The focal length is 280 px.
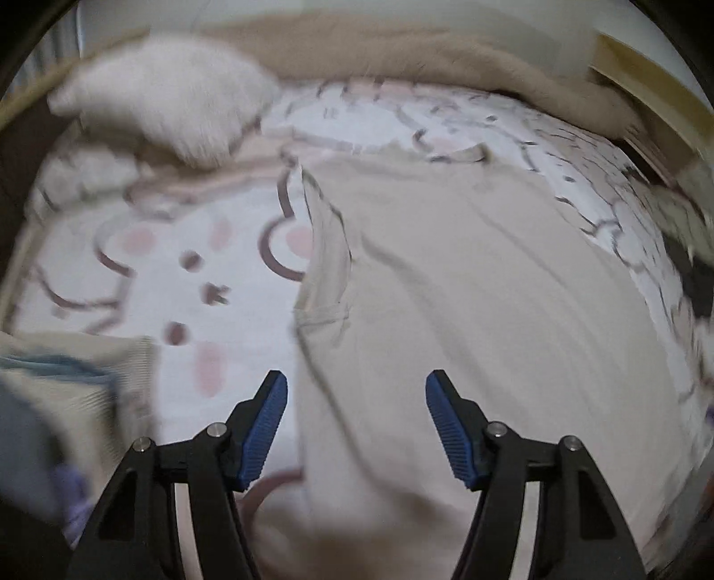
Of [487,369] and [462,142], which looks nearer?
[487,369]

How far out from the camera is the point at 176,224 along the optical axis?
270mm

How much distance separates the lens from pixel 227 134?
333mm

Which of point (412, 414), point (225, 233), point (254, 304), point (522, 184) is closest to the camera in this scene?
point (412, 414)

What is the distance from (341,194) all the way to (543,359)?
28.4 centimetres

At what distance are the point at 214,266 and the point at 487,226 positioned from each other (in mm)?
311

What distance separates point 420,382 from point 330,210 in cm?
20.3

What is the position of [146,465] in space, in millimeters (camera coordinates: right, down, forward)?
(-59, 46, 50)

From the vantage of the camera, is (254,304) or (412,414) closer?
(412,414)

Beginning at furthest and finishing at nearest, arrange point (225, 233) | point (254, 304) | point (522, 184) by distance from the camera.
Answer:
point (522, 184)
point (225, 233)
point (254, 304)

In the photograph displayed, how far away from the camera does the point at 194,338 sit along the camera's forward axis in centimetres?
20.7

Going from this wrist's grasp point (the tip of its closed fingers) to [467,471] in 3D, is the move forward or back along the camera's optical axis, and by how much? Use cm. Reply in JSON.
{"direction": "back", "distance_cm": 6.8}

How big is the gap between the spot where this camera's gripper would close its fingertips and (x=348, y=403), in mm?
71

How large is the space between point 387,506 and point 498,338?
0.555 feet

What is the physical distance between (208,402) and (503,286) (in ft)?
0.959

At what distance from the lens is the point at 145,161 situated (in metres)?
0.277

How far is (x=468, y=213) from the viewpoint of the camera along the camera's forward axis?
303 mm

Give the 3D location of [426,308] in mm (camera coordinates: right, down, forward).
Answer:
(64, 5, 235)

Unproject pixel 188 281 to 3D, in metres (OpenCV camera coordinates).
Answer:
(-0.164, -0.021, 0.235)

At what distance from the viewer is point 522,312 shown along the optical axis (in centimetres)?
23.7

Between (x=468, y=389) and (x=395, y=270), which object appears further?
(x=395, y=270)

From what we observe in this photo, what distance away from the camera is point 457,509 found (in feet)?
0.483

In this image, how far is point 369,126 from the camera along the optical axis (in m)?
0.406

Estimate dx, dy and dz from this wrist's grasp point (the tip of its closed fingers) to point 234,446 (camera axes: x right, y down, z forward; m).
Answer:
(-0.034, 0.007, -0.064)

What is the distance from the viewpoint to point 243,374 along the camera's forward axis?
196 millimetres

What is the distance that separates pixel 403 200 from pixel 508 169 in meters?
0.248

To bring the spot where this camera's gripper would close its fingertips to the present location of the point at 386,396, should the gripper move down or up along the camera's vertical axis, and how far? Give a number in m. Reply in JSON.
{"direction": "down", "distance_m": 0.035}
